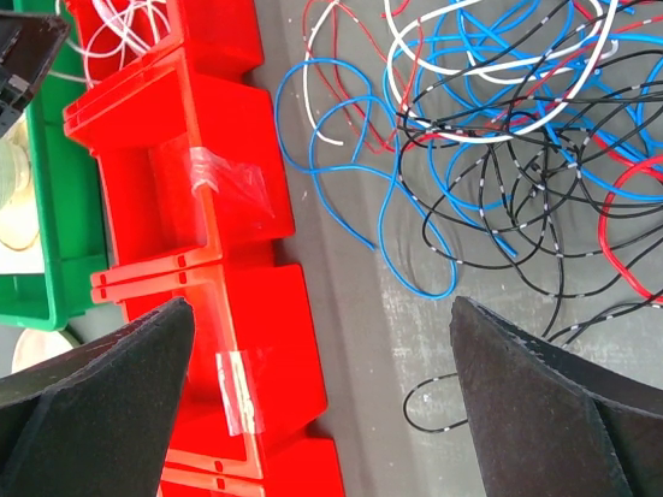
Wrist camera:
Depth reading at pixel column 335, row 9?
(1) 0.527 m (2) 0.289 m (3) 0.960 m
Answer:
2
Where along the depth axis is pixel column 229, row 461, counting from the camera?
(1) 0.160 m (2) 0.267 m
Answer:
2
What's the depth to pixel column 486, row 472?
(1) 0.053 m (2) 0.116 m (3) 0.024 m (4) 0.011 m
Answer:
2
camera to pixel column 237, row 288 distance pls
(1) 0.266 m (2) 0.189 m (3) 0.134 m
Answer:
1
Find the distance between pixel column 486, row 472 and pixel column 15, row 18.
(1) 0.737 m (2) 1.433 m (3) 0.379 m (4) 2.786 m
Answer:
3
